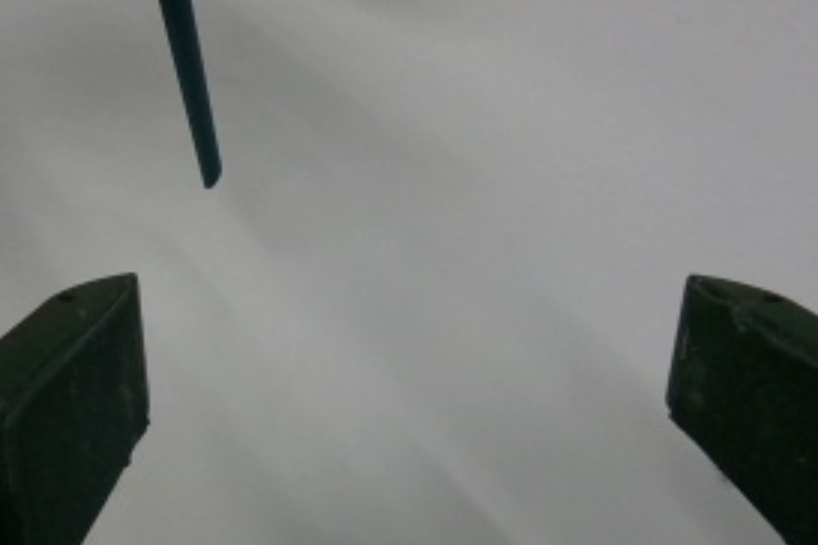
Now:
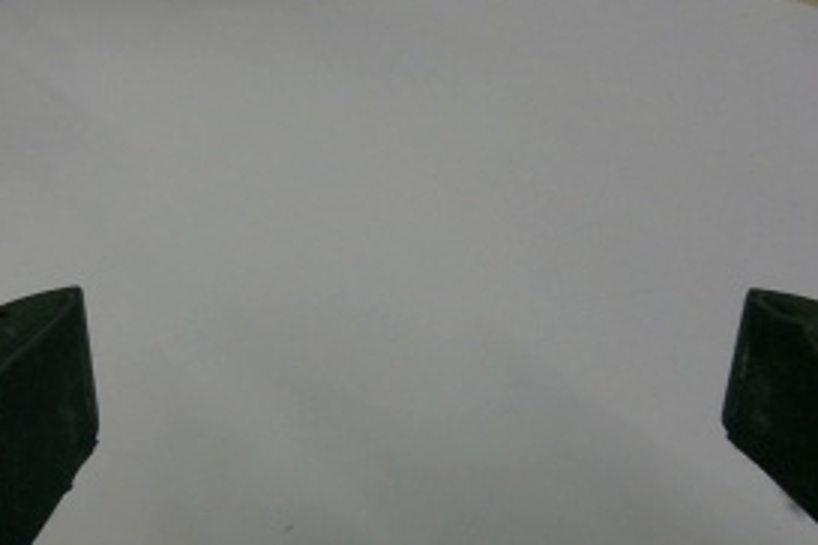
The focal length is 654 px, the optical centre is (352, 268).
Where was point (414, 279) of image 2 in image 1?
out of view
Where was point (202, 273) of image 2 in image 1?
[506, 461]
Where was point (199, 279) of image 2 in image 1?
[504, 472]
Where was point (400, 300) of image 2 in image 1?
hidden
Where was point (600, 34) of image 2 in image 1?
out of view
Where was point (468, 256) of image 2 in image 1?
out of view
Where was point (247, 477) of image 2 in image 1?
out of view
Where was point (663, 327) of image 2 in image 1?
out of view
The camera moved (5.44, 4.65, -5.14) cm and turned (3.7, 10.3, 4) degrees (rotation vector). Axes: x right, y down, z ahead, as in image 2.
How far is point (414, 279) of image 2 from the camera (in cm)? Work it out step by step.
Match in image 1: out of view, so can't triangulate
Depth ≈ 19.2 cm
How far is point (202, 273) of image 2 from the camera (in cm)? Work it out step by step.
Match in image 1: (506, 461)
Lens distortion: small
Corrected for the turn = (506, 461) rotated by (-3.7, -10.3, -4) degrees = (402, 495)
Disparity in y = 495 - 273 = 222 px
Pixels from centre = 495 - 268 = 227 px
Depth = (focal length × move down - pixels from centre × move ahead) / disparity = (654 × 4.65 - 227 × (-5.14)) / 222 = (3041.1 - (-1166.78)) / 222 = 4207.88 / 222 = 19.0 cm
